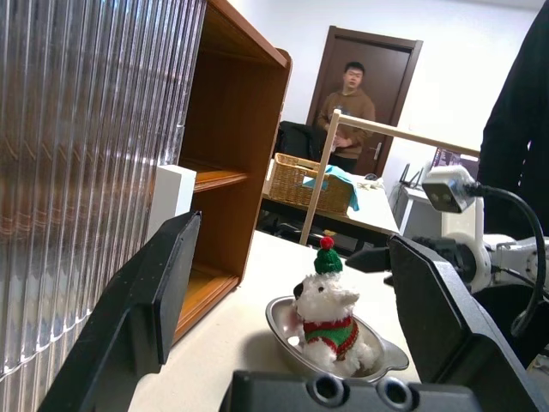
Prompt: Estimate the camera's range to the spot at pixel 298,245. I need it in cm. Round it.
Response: 74 centimetres

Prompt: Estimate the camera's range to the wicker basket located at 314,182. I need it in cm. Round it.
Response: 108 centimetres

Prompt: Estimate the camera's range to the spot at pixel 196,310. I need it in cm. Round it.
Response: 40 centimetres

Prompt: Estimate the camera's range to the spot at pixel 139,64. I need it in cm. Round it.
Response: 20 centimetres

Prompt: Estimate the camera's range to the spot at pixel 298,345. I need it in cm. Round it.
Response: 39 centimetres

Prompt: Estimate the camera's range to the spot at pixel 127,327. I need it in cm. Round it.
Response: 7 centimetres

